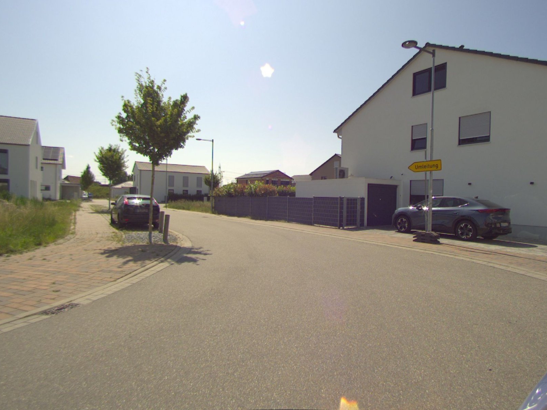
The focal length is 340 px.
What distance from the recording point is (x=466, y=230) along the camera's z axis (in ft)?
39.5

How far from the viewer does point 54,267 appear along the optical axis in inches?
283

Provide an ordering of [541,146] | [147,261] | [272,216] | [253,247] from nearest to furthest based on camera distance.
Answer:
[147,261] < [253,247] < [541,146] < [272,216]

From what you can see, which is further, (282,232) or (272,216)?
(272,216)

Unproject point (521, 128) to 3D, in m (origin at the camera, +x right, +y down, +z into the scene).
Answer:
(10.28, -3.02, 13.56)

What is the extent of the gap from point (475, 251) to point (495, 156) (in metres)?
7.42

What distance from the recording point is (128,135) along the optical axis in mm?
12268

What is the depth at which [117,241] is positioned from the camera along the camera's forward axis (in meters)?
11.0

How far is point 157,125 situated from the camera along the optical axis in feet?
38.9

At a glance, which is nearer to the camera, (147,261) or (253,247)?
(147,261)

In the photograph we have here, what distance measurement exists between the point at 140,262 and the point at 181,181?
6383cm

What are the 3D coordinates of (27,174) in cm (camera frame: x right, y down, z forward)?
(-2475, -300, 3535)

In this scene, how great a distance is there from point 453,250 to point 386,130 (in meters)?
11.5

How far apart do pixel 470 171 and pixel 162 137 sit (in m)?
13.5

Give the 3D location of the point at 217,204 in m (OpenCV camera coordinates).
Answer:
(-4.84, -0.05, 30.12)

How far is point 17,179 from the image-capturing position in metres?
34.9

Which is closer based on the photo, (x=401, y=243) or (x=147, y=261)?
(x=147, y=261)

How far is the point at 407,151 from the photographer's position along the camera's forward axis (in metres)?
18.3

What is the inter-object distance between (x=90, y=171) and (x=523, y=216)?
212ft

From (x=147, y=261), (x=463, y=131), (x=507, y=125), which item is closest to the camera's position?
(x=147, y=261)

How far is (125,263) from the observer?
7.82 metres

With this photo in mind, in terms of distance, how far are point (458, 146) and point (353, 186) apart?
5287 mm

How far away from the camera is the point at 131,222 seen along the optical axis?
15628 mm
